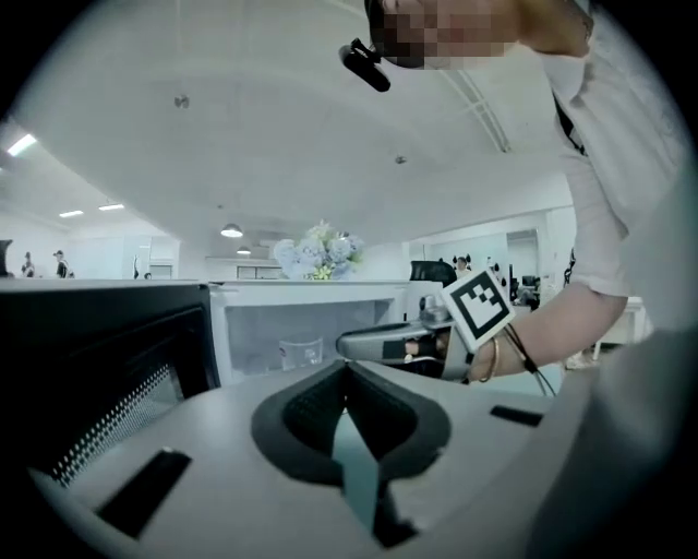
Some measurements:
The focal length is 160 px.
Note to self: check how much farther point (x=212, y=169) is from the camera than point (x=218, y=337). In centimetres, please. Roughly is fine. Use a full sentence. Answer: The distance from the camera to point (x=212, y=169) exceeds that to point (x=218, y=337) by 236 centimetres.
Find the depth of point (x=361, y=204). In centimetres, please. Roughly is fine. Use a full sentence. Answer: Seen from the camera, point (x=361, y=204) lies at a depth of 491 centimetres.
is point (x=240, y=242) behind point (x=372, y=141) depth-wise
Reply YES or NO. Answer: YES
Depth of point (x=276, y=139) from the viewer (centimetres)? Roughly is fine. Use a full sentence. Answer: Along the camera's viewing axis, point (x=276, y=139) is 229 centimetres out.
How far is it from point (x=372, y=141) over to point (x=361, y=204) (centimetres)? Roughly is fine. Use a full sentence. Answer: Measured point to point, point (x=372, y=141) and point (x=361, y=204) are 241 centimetres apart.
